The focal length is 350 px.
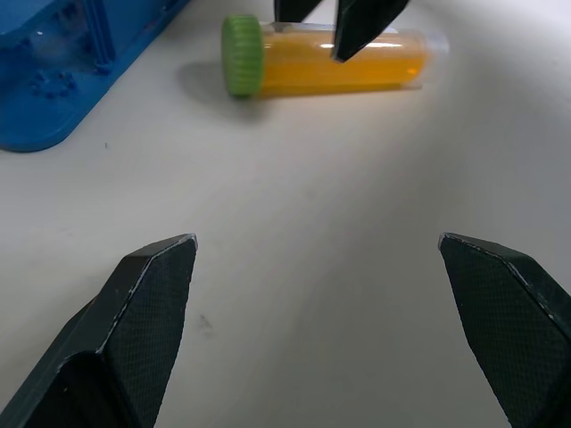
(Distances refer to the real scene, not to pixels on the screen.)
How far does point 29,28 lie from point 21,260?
0.267 ft

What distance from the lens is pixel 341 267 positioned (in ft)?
0.410

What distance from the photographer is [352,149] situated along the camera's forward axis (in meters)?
0.167

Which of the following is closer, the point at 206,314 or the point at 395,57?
the point at 206,314

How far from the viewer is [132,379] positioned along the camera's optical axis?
6.2 cm

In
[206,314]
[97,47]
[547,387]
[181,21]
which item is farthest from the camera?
[181,21]

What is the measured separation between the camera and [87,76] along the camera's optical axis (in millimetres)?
159

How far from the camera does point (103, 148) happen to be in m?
0.141

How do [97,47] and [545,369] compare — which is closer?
[545,369]

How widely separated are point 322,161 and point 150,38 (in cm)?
11.5

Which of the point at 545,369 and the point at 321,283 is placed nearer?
the point at 545,369

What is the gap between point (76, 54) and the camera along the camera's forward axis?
16.3cm

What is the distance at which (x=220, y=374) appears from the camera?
0.097m

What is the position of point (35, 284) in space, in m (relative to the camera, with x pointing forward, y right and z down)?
(0.104, -0.075, 0.021)

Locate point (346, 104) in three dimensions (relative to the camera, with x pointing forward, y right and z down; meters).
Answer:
(0.185, 0.032, -0.058)

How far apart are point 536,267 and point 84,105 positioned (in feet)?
0.551

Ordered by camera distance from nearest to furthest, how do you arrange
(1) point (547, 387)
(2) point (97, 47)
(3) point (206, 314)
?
(1) point (547, 387)
(3) point (206, 314)
(2) point (97, 47)

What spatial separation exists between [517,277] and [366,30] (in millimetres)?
107

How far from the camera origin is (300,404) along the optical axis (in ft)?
0.320

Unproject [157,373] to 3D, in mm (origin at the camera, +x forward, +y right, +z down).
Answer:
(70, -26, 32)

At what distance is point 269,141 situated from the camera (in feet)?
0.530

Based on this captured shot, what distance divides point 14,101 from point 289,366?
148 millimetres

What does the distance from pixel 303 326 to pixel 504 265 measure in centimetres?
6.0
